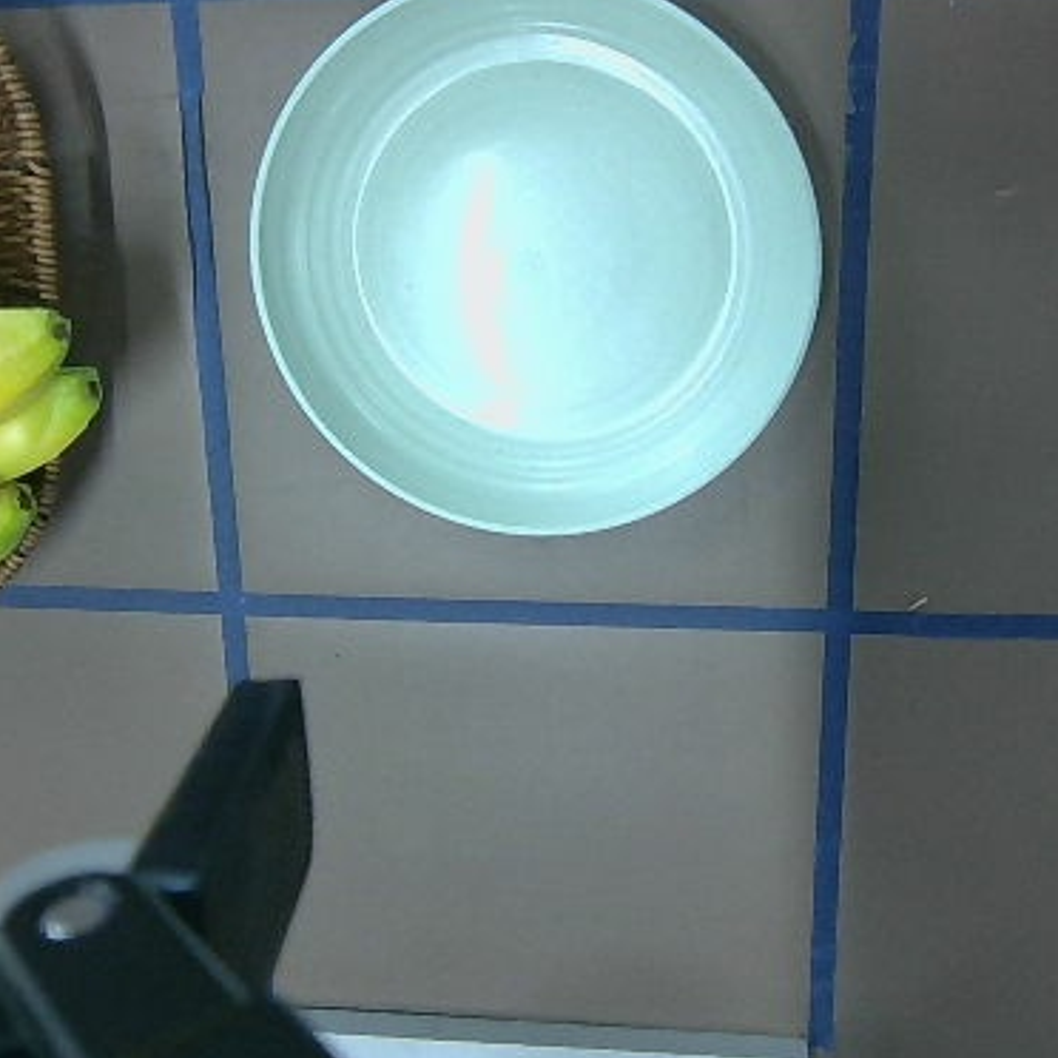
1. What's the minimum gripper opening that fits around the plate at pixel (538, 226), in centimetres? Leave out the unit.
20
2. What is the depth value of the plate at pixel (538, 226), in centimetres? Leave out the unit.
47
